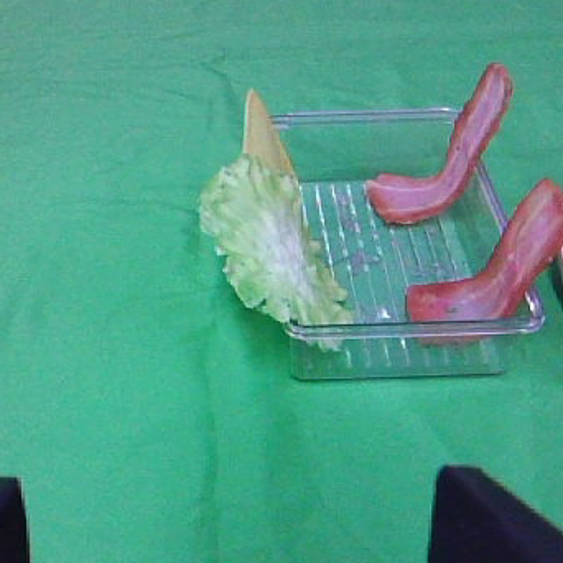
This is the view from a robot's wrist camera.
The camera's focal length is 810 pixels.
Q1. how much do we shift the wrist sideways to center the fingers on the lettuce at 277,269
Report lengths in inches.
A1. 1.3 to the right

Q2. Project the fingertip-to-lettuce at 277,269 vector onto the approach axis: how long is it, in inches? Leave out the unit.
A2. 12.1

